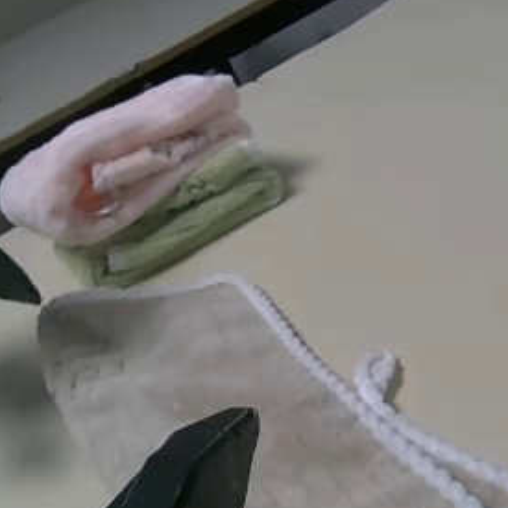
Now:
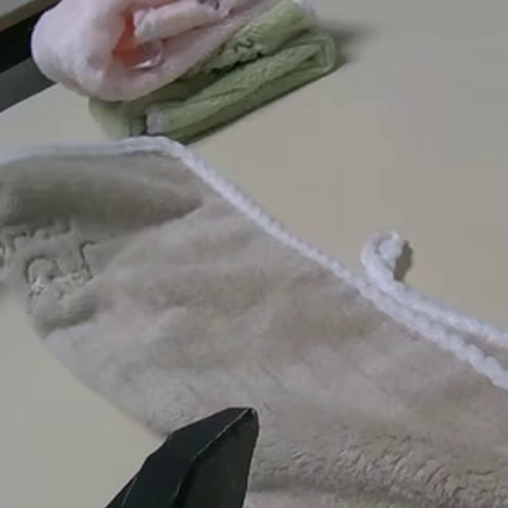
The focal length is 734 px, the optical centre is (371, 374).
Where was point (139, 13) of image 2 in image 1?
[97, 167]
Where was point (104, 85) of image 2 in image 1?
[66, 233]
